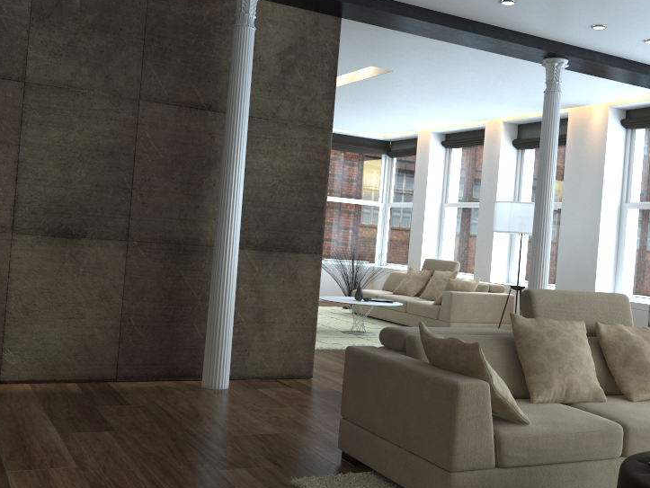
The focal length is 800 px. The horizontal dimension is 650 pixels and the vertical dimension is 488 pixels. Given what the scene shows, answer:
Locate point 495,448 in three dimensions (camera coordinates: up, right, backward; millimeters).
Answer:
(-875, 733, -3400)

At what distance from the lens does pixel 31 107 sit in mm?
5396

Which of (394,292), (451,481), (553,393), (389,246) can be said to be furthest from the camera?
(389,246)

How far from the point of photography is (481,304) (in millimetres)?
9928

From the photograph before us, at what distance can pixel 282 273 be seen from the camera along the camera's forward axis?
6249mm

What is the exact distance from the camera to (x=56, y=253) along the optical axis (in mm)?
5507

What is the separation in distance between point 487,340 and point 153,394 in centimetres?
240

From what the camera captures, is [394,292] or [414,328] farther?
[394,292]

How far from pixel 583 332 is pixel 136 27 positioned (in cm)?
366

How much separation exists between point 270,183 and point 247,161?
25 centimetres

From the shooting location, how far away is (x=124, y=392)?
5.41m

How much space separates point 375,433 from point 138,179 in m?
2.81

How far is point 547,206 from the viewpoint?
23.0 ft

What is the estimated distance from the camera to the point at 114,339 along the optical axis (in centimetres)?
570

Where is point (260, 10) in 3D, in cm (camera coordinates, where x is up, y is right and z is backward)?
(178, -49, -607)

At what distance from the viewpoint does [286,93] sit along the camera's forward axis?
6.19 meters

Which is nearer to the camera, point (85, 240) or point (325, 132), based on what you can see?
point (85, 240)

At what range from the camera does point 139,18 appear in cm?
568

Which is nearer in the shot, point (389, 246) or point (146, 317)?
point (146, 317)

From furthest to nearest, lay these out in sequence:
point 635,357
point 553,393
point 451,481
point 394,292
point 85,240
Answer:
point 394,292 > point 85,240 > point 635,357 > point 553,393 > point 451,481

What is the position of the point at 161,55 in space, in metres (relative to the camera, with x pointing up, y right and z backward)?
(1.35, -1.17, -5.76)

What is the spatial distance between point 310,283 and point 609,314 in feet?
8.19

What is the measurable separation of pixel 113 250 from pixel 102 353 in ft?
2.39
